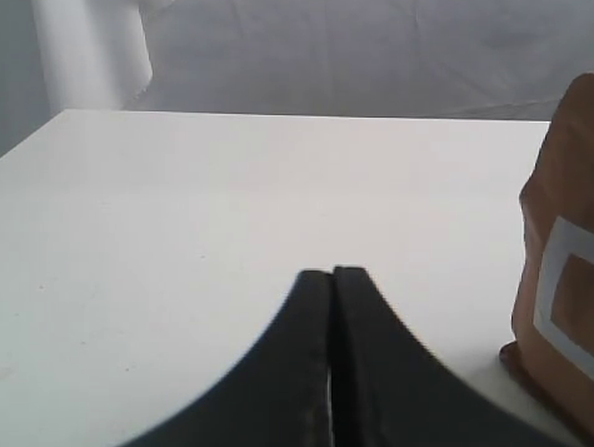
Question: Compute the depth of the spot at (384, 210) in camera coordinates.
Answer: 512 millimeters

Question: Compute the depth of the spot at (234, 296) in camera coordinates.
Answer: 435 millimeters

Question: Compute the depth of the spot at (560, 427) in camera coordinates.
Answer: 327 millimeters

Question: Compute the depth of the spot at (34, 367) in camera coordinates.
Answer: 395 millimeters

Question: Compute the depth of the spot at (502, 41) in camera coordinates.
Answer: 870 millimeters

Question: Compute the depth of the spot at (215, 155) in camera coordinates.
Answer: 617 millimeters

